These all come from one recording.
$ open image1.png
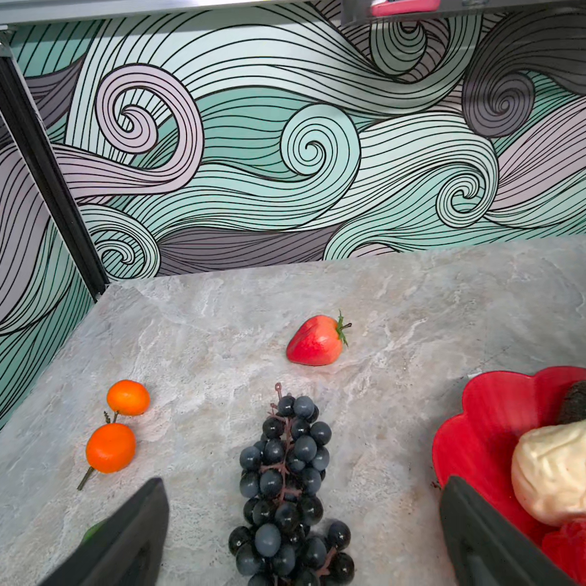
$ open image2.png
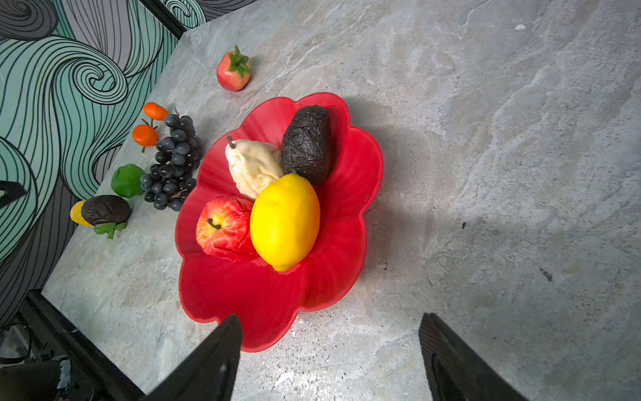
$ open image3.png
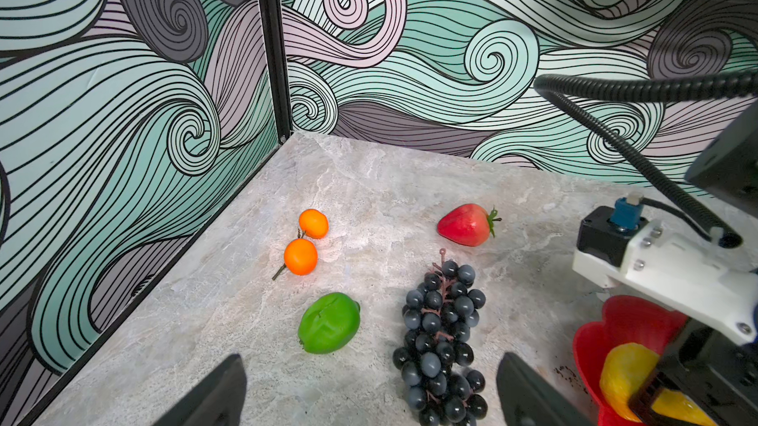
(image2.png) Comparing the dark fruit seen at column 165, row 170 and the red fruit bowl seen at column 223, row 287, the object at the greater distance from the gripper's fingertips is the dark fruit.
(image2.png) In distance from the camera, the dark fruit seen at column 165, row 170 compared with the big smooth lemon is farther.
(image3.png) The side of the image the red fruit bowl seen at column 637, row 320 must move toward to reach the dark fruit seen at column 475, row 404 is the left.
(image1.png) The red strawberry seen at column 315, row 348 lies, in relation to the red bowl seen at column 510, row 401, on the left side of it in the image.
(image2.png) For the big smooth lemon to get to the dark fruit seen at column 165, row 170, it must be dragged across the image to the left.
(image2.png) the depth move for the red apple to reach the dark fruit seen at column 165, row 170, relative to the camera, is farther
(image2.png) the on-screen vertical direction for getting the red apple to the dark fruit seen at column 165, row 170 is up
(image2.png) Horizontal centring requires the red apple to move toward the right.
